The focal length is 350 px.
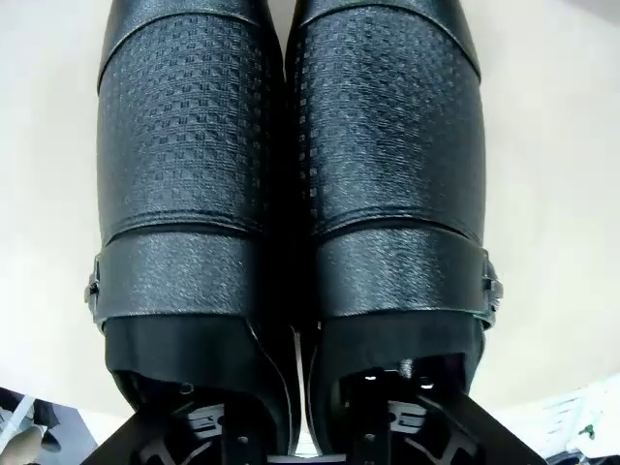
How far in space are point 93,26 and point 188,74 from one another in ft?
0.33

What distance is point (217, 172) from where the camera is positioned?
0.09 meters

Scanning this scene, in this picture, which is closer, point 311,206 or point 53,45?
point 311,206

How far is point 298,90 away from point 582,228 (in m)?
0.20

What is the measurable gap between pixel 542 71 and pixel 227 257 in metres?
0.19

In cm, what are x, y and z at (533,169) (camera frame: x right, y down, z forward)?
(12.6, -3.9, 16.8)

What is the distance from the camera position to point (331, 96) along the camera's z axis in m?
0.10

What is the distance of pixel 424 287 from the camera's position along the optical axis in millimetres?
89

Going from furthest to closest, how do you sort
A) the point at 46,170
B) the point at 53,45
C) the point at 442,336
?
1. the point at 46,170
2. the point at 53,45
3. the point at 442,336

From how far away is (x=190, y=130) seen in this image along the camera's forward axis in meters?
0.09

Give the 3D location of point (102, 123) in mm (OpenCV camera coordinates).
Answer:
(-77, -42, 109)

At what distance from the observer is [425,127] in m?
0.10

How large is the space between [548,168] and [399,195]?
0.449 feet

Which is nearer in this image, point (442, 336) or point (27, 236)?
point (442, 336)

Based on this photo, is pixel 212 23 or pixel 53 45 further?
pixel 53 45

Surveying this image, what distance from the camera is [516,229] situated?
18.1 cm

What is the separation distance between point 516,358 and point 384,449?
19.7 centimetres

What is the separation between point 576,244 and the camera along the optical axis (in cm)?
18.6

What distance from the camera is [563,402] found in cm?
44.5

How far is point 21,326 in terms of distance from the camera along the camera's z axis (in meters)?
0.20

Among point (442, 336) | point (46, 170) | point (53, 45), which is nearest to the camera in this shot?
point (442, 336)

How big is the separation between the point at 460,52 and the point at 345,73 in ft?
0.17

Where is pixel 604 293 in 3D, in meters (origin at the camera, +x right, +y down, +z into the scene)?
(0.231, 0.043, 0.203)
